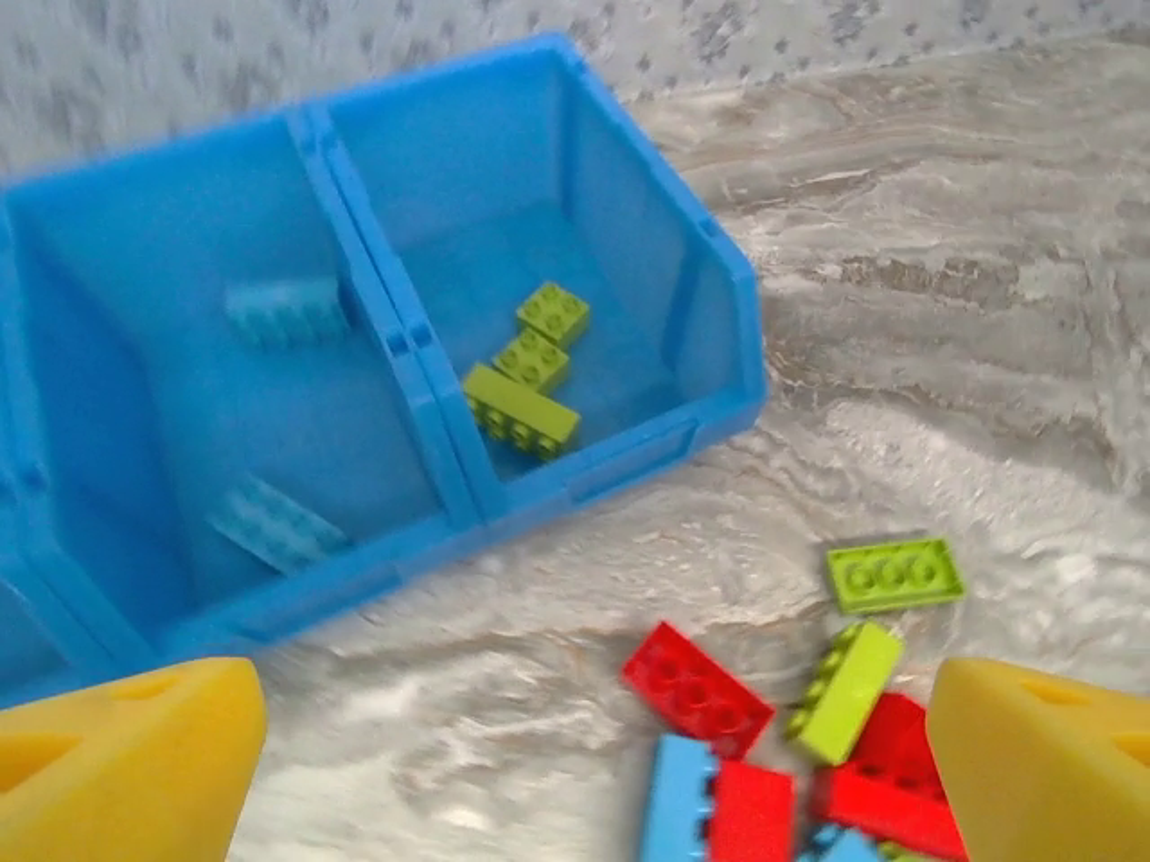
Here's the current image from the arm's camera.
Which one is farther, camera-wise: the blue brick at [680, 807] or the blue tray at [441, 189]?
Ranking the blue brick at [680, 807] and the blue tray at [441, 189] by depth, the farther comes out as the blue tray.
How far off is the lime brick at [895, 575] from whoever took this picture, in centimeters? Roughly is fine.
Looking through the camera, the lime brick at [895, 575] is about 36 cm away.
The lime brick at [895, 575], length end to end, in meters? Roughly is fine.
Judging from the image, the lime brick at [895, 575] is about 0.06 m long.
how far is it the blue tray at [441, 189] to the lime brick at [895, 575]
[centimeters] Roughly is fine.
The blue tray at [441, 189] and the lime brick at [895, 575] are 34 cm apart.
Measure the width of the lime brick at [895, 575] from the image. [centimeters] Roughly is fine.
Side to side, the width of the lime brick at [895, 575] is about 3 cm.
